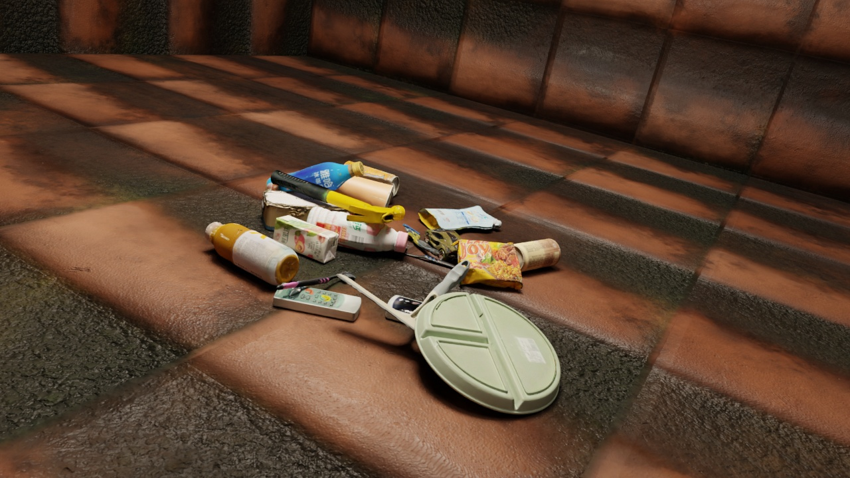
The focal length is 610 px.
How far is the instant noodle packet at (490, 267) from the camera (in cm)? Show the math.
Edges: (458, 261), (519, 261)
Real size ~ 11.6 cm
Apparent size = 519 - 458 = 61 px
Depth = focal length * real size / apparent size = 610 * 11.6 / 61 = 116.0 cm
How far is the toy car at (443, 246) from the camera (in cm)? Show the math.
Edges: (425, 237), (461, 238)
Real size ~ 7.5 cm
Apparent size = sqrt((461 - 425)**2 + (238 - 237)**2) = 36 px
Depth = focal length * real size / apparent size = 610 * 7.5 / 36 = 127.1 cm
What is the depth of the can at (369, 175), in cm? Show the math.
Edges: (347, 161), (399, 189)
Real size ~ 14.9 cm
Apparent size = sqrt((399 - 347)**2 + (189 - 161)**2) = 59 px
Depth = focal length * real size / apparent size = 610 * 14.9 / 59 = 154.1 cm
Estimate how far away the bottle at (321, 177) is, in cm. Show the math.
Edges: (287, 174), (363, 172)
Real size ~ 16.5 cm
Apparent size = sqrt((363 - 287)**2 + (174 - 172)**2) = 76 px
Depth = focal length * real size / apparent size = 610 * 16.5 / 76 = 132.4 cm
